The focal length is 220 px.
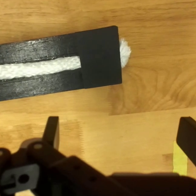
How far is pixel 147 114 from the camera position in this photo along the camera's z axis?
356 mm

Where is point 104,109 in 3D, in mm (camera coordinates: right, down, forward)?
(9, 18, 345)

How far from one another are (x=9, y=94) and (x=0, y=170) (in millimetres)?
193

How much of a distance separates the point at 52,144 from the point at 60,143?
238mm

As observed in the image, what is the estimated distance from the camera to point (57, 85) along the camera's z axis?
0.273 metres

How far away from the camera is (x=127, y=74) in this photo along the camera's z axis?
13.17 inches

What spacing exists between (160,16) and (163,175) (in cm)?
27.0

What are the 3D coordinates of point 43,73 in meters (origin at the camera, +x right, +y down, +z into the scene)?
(-0.065, -0.029, 0.261)

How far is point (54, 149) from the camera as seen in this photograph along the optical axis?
4.37 inches

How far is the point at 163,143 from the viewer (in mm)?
374

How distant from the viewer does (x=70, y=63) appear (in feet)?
0.868

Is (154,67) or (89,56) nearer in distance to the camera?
(89,56)

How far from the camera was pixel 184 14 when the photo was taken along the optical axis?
32.1cm

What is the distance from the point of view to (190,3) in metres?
0.318

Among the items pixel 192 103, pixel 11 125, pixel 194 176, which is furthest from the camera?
pixel 194 176

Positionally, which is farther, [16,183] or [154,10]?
[154,10]

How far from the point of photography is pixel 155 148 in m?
0.375

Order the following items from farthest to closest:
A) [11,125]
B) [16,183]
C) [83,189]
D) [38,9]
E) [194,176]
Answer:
[194,176], [11,125], [38,9], [16,183], [83,189]

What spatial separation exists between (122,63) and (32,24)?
135mm

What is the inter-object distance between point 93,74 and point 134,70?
0.280ft

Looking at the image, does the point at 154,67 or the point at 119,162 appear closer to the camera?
the point at 154,67

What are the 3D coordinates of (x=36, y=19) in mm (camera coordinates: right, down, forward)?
(-85, -107, 299)

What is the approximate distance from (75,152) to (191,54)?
0.231 metres
